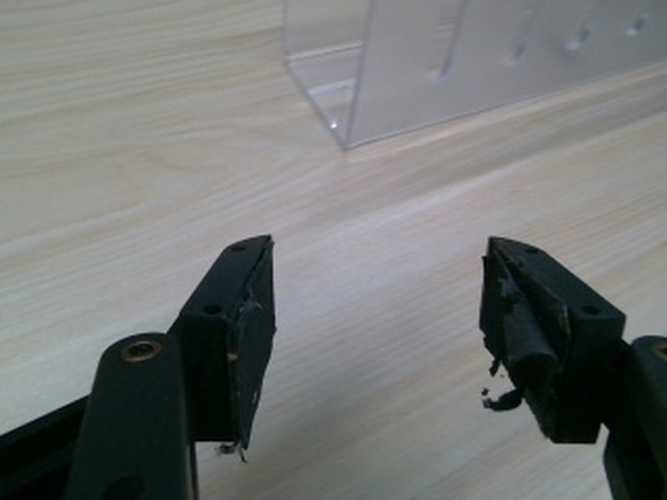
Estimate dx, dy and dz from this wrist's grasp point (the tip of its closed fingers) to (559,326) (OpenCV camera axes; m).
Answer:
(0.026, 0.005, -0.038)

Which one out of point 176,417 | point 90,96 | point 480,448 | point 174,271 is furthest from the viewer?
point 90,96

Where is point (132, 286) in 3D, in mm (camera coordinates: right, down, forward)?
(-66, 12, 149)

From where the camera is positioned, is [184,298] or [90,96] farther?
[90,96]

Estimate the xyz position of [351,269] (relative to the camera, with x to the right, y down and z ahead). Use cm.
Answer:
(0.6, 0.7, 16.1)

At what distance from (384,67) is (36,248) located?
135 mm

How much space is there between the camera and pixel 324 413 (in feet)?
0.436

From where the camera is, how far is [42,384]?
13.0cm

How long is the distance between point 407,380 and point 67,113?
6.81 inches

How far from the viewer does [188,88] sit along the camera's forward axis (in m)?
0.205

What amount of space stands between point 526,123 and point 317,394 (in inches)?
6.38

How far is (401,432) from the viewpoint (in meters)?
0.132

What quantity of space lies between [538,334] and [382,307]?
0.077 meters

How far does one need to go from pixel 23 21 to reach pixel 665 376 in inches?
11.14

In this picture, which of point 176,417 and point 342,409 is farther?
point 342,409

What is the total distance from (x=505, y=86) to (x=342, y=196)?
9.6cm

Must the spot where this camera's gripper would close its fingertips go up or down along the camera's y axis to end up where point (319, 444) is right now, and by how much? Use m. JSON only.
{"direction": "down", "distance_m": 0.048}

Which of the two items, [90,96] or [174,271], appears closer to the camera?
[174,271]

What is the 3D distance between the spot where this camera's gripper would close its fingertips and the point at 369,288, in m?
0.045

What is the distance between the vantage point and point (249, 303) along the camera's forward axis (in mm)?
82

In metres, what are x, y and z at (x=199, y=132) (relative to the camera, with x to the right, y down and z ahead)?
(-0.056, -0.049, 0.191)

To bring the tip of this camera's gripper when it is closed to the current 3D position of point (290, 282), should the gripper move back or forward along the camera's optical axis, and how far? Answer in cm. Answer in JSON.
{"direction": "forward", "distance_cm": 4.3}

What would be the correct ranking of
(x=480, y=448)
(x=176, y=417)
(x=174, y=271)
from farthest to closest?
(x=174, y=271) → (x=480, y=448) → (x=176, y=417)

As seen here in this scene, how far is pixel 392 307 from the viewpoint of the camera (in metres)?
0.154

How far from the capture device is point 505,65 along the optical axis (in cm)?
19.1

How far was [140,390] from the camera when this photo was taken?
6.1 centimetres

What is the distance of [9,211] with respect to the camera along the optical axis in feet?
0.527
